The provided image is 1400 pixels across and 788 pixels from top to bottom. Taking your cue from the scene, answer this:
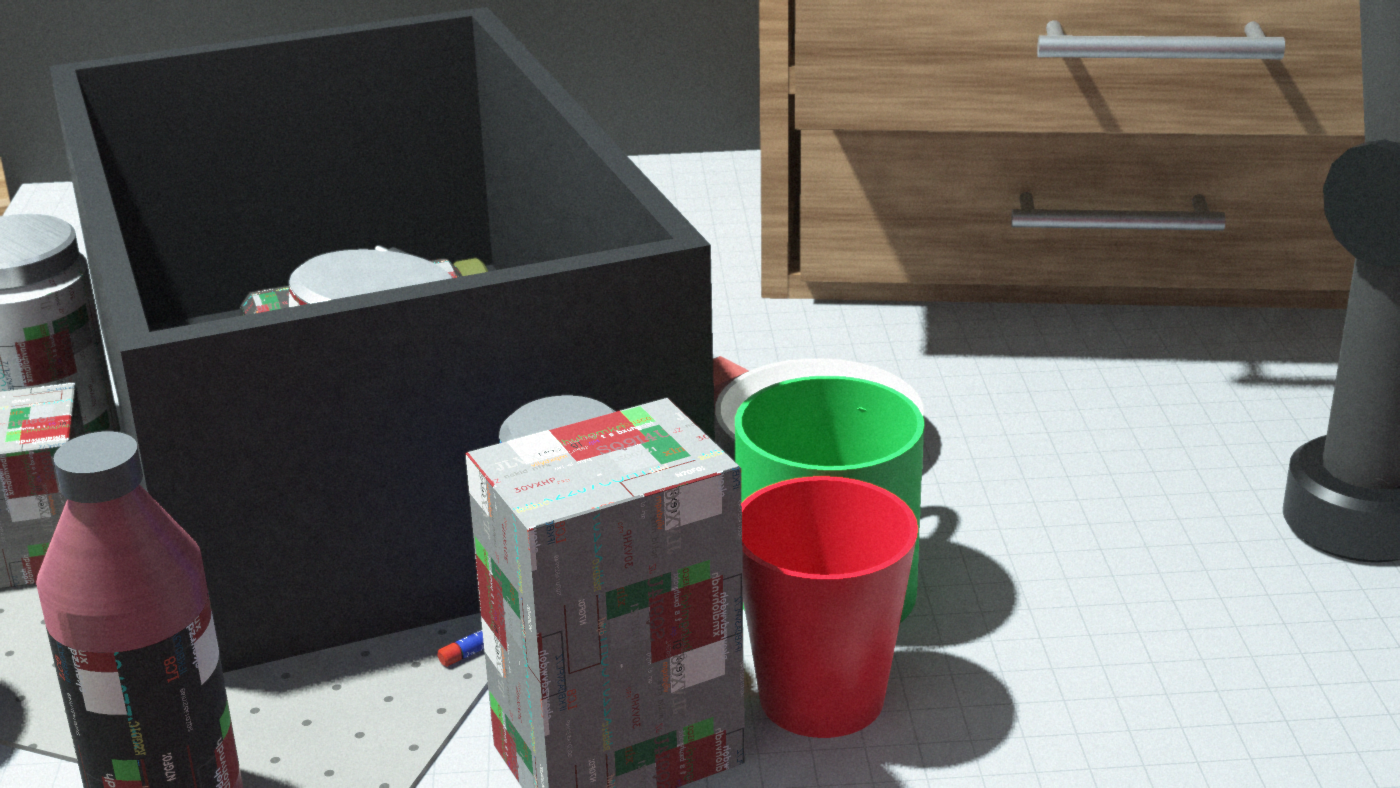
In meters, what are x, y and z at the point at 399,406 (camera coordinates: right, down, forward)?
(-0.133, 0.006, 0.837)

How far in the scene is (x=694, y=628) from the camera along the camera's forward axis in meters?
0.761

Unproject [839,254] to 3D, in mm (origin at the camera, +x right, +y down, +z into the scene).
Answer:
(86, -86, 1165)

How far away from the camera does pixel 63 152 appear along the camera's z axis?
137.6cm

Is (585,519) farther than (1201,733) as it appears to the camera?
No

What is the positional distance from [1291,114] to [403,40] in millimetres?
516

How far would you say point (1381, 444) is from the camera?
910mm

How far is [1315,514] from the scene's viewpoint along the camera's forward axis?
92.9 cm

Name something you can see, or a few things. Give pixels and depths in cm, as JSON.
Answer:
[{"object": "bottle", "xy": [132, 630], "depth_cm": 70.9}, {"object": "cup", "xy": [824, 618], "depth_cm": 78.0}]

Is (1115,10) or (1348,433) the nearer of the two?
(1348,433)

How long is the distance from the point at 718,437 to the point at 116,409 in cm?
33.4

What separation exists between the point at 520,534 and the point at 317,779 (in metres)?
0.171

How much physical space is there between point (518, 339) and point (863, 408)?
17.5 centimetres

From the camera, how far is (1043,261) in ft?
3.790

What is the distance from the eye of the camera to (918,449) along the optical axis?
0.859 metres

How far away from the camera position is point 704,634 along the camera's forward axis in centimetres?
76.5

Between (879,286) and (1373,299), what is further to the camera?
(879,286)

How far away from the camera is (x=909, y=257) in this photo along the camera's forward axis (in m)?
1.162
